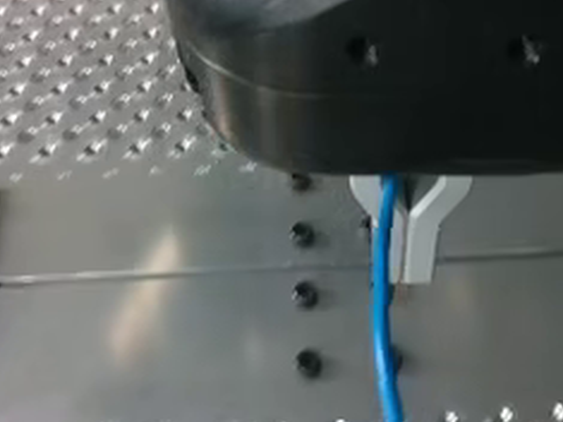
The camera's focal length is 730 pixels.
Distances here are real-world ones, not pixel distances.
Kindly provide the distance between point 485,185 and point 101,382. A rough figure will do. 18 cm
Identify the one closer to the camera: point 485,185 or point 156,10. point 485,185
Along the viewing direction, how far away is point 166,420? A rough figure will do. 26 cm
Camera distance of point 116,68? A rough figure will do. 38 cm
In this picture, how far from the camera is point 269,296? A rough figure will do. 29 cm
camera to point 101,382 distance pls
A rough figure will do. 27 cm
